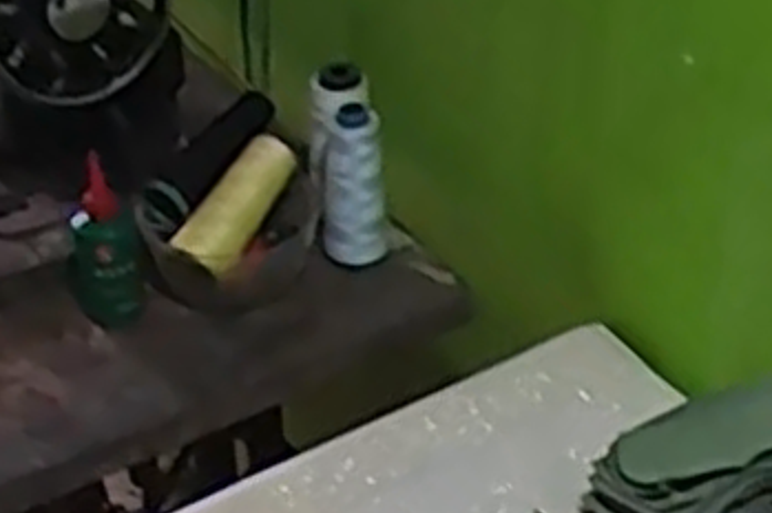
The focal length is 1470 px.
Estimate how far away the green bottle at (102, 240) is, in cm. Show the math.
Opposite edges: (94, 152), (112, 330)
True span: about 11.8 cm
Span in pixels = sqrt((112 - 94)^2 + (330 - 152)^2) = 179 px
Distance from the camera = focal length * true span / span in pixels = 1470 * 11.8 / 179 = 96.9 cm
